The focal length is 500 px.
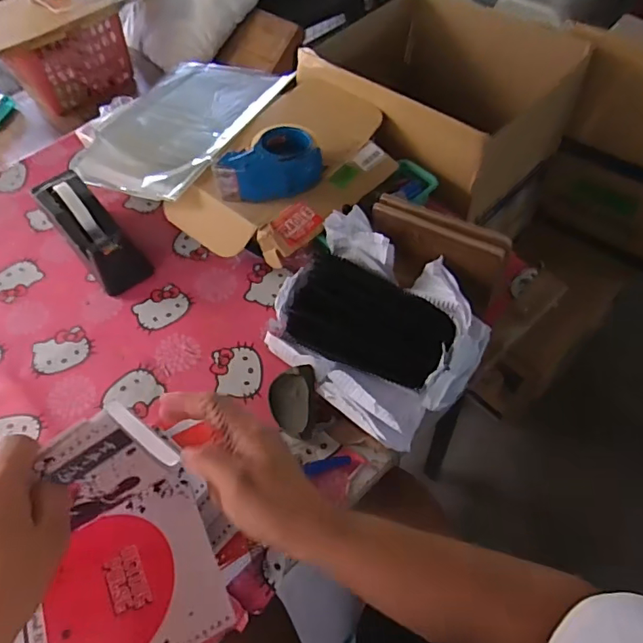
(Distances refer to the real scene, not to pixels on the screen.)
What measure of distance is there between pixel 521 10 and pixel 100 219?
186.3 cm

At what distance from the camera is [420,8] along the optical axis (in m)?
1.054

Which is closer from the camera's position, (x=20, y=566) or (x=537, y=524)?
(x=20, y=566)

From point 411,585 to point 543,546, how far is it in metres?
1.123

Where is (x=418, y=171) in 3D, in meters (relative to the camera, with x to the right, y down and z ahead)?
(0.166, -0.255, 0.858)

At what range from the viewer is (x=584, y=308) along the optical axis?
3.893 feet

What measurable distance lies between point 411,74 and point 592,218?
1.791 ft

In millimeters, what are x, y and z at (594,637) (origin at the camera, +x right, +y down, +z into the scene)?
(162, 188, 283)

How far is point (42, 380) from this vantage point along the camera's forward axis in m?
0.711

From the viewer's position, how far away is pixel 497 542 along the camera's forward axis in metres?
1.390

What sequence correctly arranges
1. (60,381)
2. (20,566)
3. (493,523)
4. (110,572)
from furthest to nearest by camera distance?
(493,523) → (60,381) → (110,572) → (20,566)

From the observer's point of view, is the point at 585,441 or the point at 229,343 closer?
the point at 229,343

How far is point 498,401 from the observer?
48.51 inches

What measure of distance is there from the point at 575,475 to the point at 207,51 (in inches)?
65.24

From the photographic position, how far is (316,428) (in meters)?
0.650

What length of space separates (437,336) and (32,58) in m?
1.571

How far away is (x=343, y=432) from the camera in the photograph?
63.7 cm

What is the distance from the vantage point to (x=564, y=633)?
11.85 inches

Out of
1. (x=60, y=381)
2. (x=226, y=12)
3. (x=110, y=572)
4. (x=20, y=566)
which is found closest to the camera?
(x=20, y=566)

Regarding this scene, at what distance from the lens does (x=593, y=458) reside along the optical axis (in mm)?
1133

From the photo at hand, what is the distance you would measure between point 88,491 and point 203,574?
11.7 cm

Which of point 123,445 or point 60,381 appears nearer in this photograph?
point 123,445

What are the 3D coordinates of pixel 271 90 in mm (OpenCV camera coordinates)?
(-91, -426, 944)
